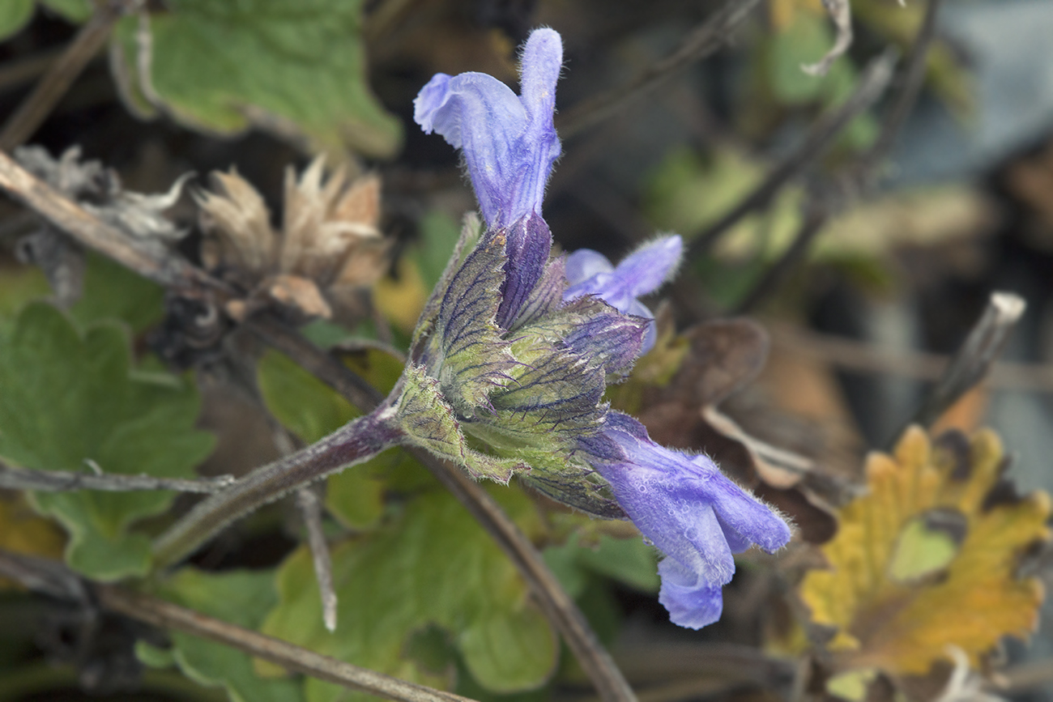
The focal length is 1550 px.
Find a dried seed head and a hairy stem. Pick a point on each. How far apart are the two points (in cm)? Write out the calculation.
Dried seed head: pixel (302, 243), depth ≈ 11.7 cm
Hairy stem: pixel (276, 483), depth ≈ 9.9 cm
Difference in the image plane ≈ 1.7 cm
Depth difference = 11.7 - 9.9 = 1.8 cm
Straight-line distance = √(difference in the image plane² + depth difference²) = √(1.7² + 1.8²) = 2.5 cm
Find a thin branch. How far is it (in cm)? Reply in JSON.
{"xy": [804, 151], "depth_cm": 15.0}
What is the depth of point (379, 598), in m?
0.120
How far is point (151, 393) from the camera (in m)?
0.123
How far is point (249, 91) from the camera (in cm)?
13.5
